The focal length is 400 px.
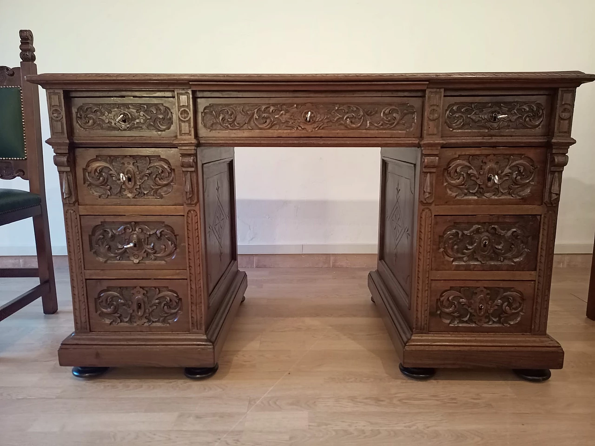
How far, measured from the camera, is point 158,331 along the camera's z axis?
135cm

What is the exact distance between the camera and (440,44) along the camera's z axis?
2.26 meters

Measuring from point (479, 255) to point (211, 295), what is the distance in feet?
3.07

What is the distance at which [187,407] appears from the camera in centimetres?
121

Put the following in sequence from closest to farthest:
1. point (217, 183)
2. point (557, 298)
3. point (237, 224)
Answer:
point (217, 183) → point (557, 298) → point (237, 224)

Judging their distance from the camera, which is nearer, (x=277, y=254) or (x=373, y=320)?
(x=373, y=320)

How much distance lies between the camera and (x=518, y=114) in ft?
4.04

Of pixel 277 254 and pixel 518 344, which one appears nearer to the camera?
pixel 518 344

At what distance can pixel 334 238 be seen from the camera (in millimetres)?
2506

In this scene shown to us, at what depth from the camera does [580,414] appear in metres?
1.17

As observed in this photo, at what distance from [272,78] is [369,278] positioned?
1.16 meters

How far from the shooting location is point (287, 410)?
1192 mm

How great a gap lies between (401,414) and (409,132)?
84 centimetres

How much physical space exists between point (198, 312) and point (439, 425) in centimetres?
80

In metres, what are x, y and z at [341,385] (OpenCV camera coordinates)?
(0.14, 0.53, 1.31)

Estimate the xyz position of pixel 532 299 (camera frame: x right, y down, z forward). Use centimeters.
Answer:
(77, 25, 132)

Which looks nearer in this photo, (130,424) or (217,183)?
(130,424)

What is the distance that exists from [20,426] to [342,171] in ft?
6.17

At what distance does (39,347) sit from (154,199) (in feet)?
2.69

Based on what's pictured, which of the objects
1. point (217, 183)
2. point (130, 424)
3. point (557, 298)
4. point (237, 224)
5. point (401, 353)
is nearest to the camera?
point (130, 424)

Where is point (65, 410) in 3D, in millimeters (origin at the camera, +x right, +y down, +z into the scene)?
(-685, 555, 1191)

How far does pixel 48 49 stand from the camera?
2.29m

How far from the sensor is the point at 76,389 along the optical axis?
4.26 ft
